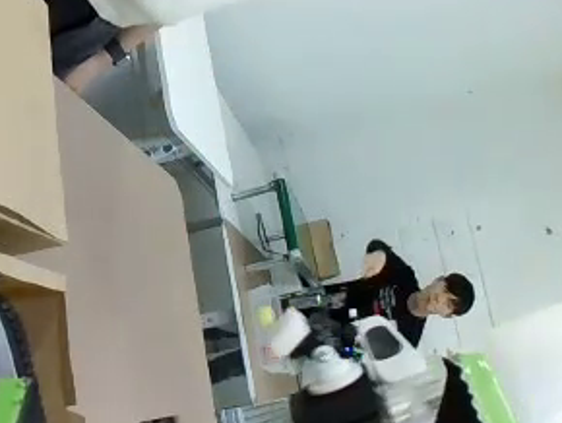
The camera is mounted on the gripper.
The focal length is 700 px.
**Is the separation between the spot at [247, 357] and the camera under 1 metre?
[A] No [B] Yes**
[A]

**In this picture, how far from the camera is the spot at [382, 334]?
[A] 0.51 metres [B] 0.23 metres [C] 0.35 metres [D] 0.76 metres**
[A]

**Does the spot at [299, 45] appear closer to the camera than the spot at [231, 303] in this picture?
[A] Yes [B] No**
[B]

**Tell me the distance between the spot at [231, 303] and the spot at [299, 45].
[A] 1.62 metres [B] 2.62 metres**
[A]

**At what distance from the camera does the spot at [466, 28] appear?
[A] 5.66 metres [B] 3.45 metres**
[B]

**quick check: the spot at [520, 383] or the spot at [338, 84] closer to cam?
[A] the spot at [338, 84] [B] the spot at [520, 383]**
[B]

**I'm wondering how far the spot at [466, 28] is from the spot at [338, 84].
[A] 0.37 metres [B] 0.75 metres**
[B]

